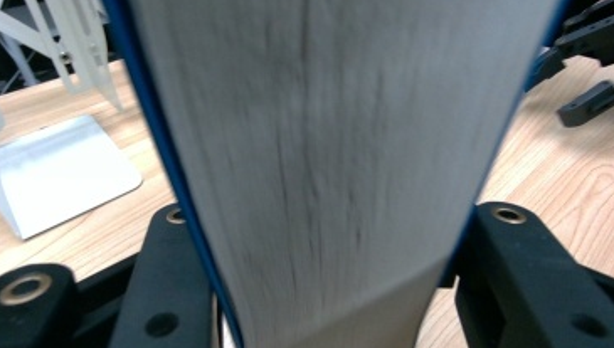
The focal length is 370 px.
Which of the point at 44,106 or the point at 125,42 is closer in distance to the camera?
the point at 125,42

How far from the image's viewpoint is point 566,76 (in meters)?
0.412

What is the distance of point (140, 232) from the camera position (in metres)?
0.236

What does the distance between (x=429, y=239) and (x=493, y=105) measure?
0.027 metres

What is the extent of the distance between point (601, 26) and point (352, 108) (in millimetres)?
379

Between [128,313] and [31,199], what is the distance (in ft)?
0.877

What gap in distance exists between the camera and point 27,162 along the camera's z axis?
0.287 meters

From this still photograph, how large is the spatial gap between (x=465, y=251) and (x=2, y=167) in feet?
1.127

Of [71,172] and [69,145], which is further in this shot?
[69,145]

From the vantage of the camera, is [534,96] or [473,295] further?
[534,96]

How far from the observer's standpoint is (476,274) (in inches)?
3.04

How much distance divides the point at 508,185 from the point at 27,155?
0.381m

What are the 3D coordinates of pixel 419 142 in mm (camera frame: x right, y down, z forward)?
(16, -5, 53)

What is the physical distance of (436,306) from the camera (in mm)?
198

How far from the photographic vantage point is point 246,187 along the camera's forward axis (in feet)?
0.160

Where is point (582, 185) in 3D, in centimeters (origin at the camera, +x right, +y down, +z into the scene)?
(20.4, 0.9, 27.3)

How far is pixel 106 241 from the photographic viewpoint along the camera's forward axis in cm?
23.0

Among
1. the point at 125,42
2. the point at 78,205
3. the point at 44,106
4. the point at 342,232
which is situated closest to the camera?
the point at 125,42

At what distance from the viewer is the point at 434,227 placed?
66mm

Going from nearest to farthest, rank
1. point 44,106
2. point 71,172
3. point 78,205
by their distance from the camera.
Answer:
point 78,205, point 71,172, point 44,106

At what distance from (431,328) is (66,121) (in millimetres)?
347

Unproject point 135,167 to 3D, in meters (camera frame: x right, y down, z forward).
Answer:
(-0.136, -0.005, 0.286)

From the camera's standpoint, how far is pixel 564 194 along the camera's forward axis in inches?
10.45
